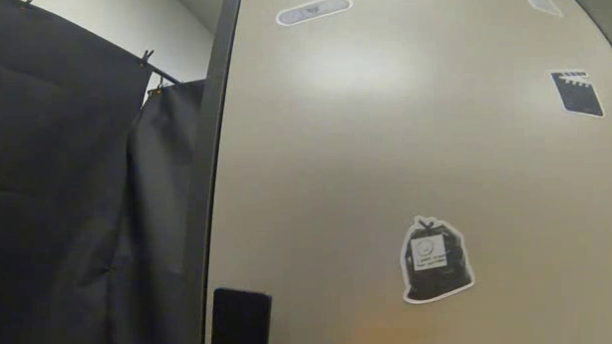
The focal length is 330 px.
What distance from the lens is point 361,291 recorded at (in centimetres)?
16.6

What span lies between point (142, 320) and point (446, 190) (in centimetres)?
82.5

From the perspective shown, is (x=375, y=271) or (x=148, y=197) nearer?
(x=375, y=271)

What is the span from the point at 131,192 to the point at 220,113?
0.84 meters

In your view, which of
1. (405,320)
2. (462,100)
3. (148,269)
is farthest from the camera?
(148,269)

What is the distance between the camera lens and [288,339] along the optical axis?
0.535 ft

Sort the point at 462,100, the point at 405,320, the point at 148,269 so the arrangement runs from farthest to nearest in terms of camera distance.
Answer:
the point at 148,269, the point at 462,100, the point at 405,320

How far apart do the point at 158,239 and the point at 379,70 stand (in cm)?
81.0

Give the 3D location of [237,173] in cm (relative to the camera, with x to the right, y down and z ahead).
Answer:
(-4.3, 0.1, 19.9)

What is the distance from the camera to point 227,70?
22.7cm

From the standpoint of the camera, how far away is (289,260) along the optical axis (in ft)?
0.58

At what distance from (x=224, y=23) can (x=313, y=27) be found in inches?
3.19

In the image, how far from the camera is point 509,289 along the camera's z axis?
0.15 meters

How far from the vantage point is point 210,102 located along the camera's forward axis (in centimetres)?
22.0

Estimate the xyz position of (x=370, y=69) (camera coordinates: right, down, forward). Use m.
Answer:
(0.046, -0.081, 0.207)

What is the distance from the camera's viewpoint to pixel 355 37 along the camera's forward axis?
21.7 centimetres

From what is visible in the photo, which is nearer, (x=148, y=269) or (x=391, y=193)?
(x=391, y=193)

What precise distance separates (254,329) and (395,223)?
0.331ft

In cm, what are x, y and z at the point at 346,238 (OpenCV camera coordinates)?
(2.4, 4.3, 17.7)

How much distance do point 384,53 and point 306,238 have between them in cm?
15.4

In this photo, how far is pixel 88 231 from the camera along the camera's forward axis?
743mm

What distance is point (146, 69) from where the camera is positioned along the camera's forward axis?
127.8 centimetres

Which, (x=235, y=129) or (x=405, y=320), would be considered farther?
(x=235, y=129)
